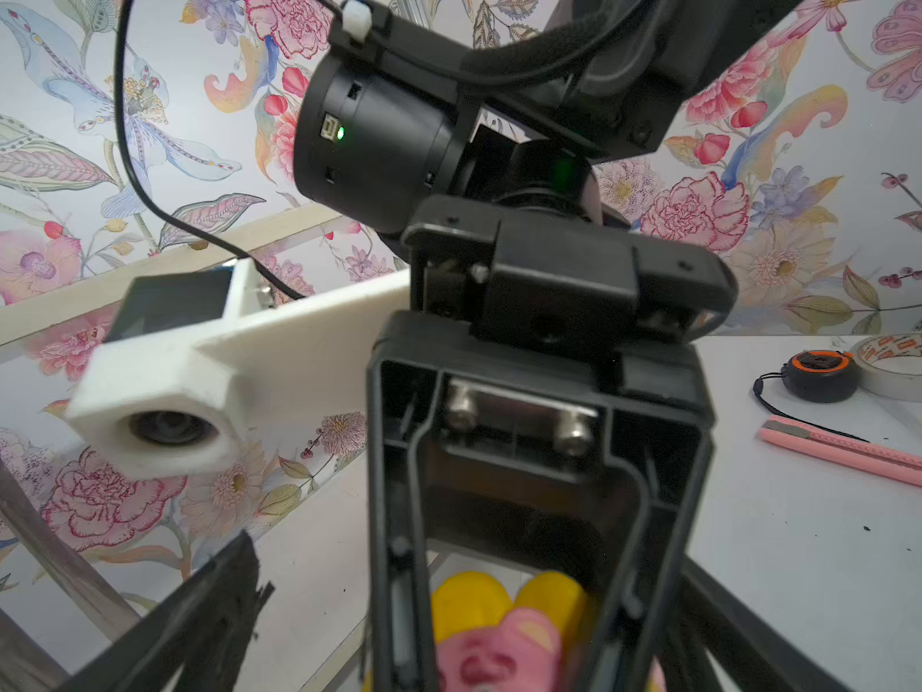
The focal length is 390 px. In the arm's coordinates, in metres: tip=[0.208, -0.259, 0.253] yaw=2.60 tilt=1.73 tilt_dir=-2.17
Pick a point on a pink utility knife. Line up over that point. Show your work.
Pink utility knife: at (877, 459)
Spot straight below the gripper: (446, 560)
Error right in the picture ≈ 0.304 m
Error up in the picture ≈ 0.201 m
Picture right, in the arm's axes = (cos(yaw), sin(yaw)) = (cos(2.60), sin(2.60)) = (-0.857, 0.516)
Picture up, in the arm's axes = (-sin(yaw), cos(yaw)) = (-0.516, -0.857)
Move = error right × picture right + error up × picture up = 0.304 × (-0.857, 0.516) + 0.201 × (-0.516, -0.857) = (-0.364, -0.015) m
New position = tip + move = (0.208, -0.259) + (-0.364, -0.015) = (-0.156, -0.274) m
Length of the move = √((-0.364)² + (-0.015)²) = 0.364 m
Lined up to begin with (within 0.02 m)? 0.364 ≥ 0.02, so no
